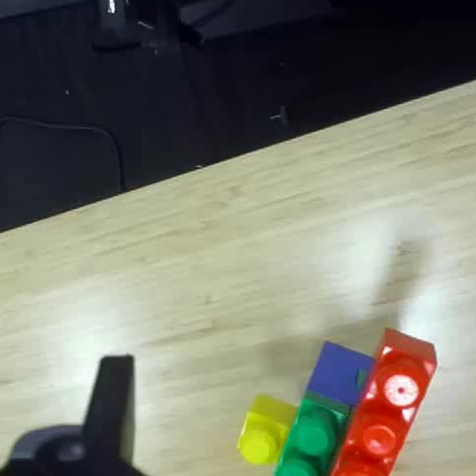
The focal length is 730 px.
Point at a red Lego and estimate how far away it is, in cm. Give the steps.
Location: (379, 436)
Edge pixels: (348, 430), (400, 451)
Span in the image = sqrt((400 - 348)**2 + (451 - 430)**2) = 56 px
Real span ~ 3.2 cm
Distance = focal length * real span / span in the image = 730 * 3.2 / 56 = 41.7 cm
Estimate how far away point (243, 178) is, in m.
0.58
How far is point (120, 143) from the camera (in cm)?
151.0
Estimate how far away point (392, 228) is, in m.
0.56
